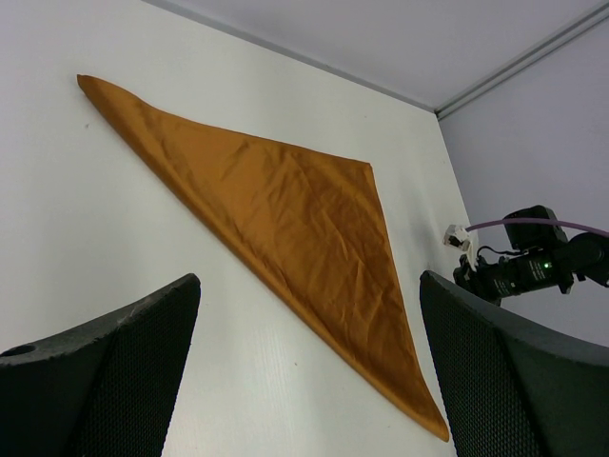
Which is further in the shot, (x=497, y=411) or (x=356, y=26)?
(x=356, y=26)

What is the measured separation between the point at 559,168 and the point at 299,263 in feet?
2.102

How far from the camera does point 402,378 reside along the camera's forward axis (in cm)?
56.8

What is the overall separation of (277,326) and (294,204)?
17.6 centimetres

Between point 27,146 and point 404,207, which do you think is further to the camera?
point 404,207

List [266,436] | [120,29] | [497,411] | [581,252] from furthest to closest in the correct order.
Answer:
1. [581,252]
2. [120,29]
3. [266,436]
4. [497,411]

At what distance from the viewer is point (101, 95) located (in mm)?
399

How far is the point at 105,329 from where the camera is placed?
0.088m

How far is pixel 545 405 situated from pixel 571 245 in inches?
22.07

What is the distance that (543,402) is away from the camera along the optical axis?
6.8 centimetres

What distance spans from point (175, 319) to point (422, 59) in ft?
2.661

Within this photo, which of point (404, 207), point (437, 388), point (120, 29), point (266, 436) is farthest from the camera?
point (404, 207)

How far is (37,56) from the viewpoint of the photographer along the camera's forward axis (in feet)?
1.267

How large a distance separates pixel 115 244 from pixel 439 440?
1.789 feet

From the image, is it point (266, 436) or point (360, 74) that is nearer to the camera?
point (266, 436)

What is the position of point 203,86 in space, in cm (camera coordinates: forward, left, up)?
(50.9, 14.5, 19.8)

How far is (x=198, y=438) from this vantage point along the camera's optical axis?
368 mm

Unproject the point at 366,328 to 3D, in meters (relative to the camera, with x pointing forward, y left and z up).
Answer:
(0.556, -0.085, -0.145)

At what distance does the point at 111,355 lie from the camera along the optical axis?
0.085 metres

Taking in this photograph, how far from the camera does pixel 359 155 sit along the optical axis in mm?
685

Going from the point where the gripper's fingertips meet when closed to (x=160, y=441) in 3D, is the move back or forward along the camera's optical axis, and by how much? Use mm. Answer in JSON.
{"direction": "back", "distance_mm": 38}

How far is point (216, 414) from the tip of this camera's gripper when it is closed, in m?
0.306

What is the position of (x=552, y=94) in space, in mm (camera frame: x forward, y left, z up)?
(806, -528, 297)

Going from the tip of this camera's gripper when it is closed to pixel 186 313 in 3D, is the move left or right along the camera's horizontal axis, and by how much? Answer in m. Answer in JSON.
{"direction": "left", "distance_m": 0.042}

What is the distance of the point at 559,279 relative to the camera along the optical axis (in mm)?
538

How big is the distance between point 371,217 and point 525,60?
555 mm

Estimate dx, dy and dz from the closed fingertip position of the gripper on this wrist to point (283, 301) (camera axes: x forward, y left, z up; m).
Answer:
(0.331, 0.032, -0.071)
